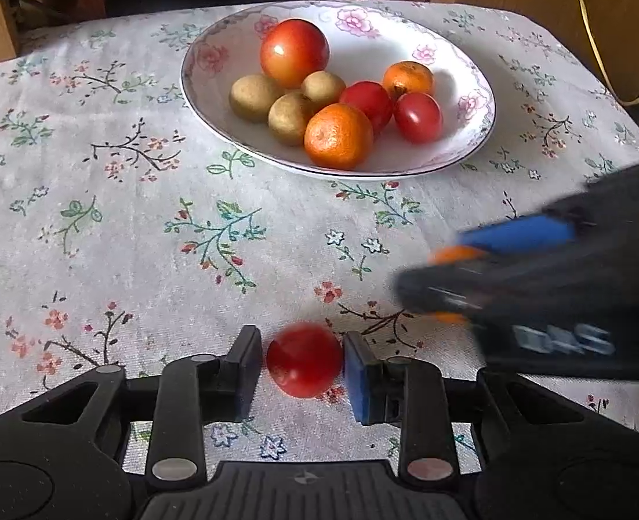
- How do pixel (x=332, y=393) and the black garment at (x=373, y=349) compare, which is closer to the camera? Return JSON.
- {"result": null}
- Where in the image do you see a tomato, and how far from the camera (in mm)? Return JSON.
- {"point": [304, 360], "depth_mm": 139}
